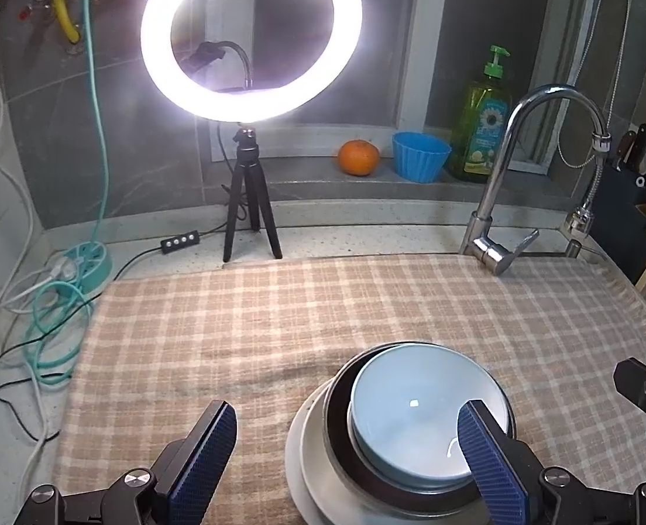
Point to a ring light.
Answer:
(252,20)

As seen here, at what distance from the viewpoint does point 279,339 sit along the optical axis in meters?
0.407

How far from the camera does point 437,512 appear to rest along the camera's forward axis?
6.76 inches

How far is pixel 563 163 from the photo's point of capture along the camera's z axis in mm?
708

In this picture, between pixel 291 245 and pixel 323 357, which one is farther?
pixel 291 245

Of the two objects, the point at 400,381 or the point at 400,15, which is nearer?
the point at 400,381

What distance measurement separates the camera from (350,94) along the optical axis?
26.27 inches

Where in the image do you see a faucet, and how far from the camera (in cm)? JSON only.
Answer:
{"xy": [494, 180], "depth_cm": 48.1}

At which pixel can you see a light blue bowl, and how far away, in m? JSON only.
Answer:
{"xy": [413, 418], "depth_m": 0.212}

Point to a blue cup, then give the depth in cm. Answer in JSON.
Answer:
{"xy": [420, 155], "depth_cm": 60.0}

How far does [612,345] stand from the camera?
1.374ft

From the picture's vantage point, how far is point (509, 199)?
2.256 ft

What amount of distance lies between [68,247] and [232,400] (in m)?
0.509

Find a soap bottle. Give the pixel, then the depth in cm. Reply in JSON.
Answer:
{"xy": [486, 125], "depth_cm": 59.3}

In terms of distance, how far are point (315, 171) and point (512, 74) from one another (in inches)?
19.86

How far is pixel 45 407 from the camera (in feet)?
1.093

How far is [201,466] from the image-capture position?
81mm

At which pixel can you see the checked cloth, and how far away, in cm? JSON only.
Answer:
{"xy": [249, 330], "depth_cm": 41.6}

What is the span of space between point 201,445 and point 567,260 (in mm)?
711

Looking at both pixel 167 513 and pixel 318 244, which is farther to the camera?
pixel 318 244

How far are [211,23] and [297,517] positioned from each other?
71.4 centimetres

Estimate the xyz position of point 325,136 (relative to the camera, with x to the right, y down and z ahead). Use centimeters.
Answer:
(0.3, -25.4, 69.0)

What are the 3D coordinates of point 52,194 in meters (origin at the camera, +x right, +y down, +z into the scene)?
(-0.508, -0.146, 0.529)
